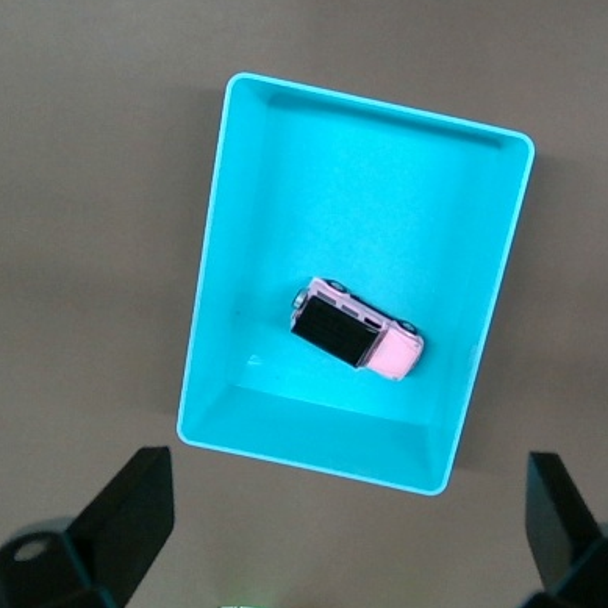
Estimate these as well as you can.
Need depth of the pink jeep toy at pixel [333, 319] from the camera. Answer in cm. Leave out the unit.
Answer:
54.3
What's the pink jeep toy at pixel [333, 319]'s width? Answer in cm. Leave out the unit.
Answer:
5.5
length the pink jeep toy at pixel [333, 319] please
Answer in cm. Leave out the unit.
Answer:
12.4
